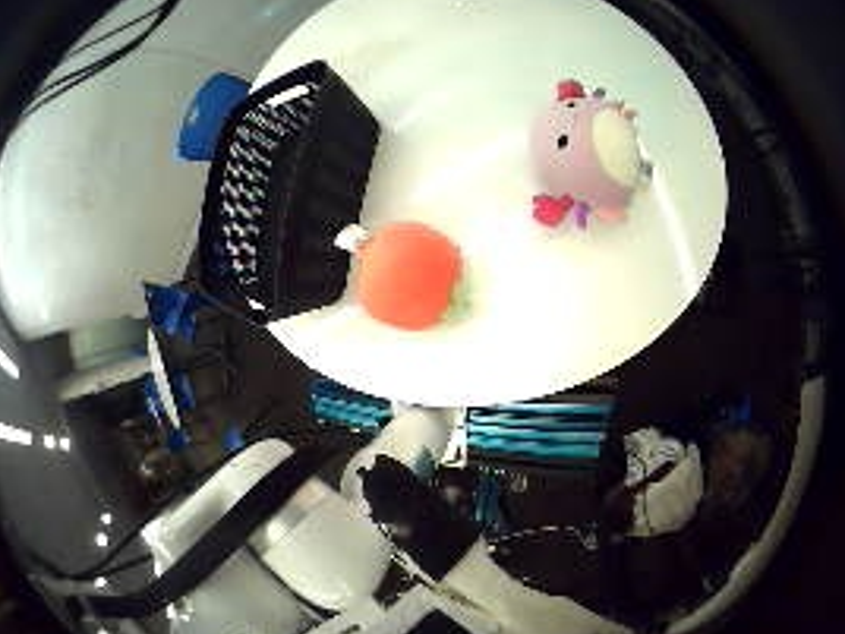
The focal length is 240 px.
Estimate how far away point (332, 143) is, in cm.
23.1
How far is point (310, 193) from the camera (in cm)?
23.9
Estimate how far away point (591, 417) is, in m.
0.288
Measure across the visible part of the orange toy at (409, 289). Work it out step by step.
True size ~ 10.6 cm
Endpoints: (409, 225), (409, 329)
Size in the image = 329 - 225 = 104 px
